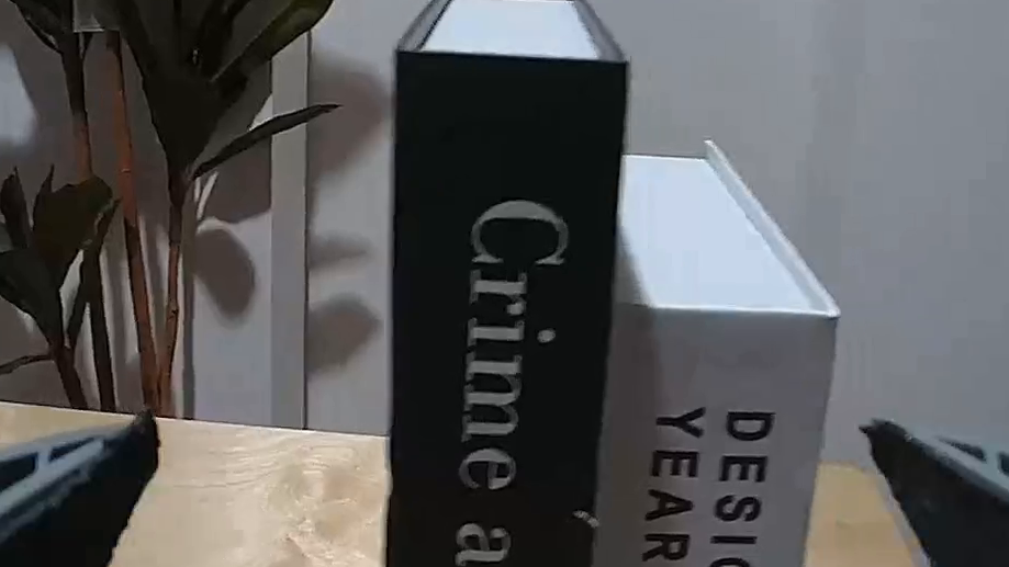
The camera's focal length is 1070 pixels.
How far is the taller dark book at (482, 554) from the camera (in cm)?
20.3
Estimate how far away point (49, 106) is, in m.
1.503
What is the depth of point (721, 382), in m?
0.209
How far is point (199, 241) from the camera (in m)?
1.528
